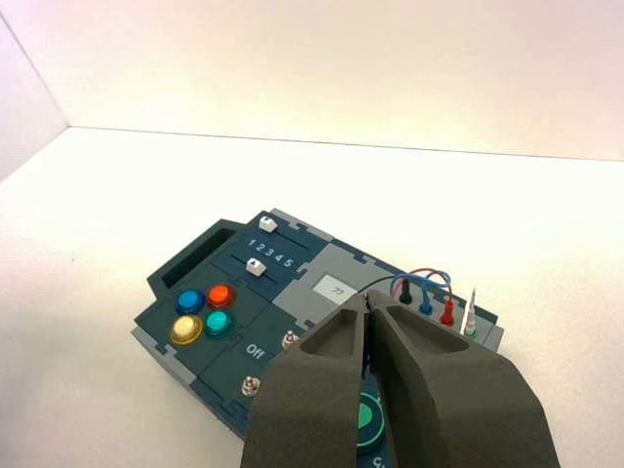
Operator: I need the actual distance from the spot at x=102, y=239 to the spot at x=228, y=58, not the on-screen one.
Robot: 36.5 cm
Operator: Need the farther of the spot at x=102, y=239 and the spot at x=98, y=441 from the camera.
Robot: The spot at x=102, y=239
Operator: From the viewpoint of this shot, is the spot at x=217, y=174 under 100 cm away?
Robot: Yep
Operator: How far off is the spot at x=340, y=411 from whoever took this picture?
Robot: 7.0 cm
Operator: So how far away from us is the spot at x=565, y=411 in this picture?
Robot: 38.4 cm
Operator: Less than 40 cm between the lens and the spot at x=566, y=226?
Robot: Nope
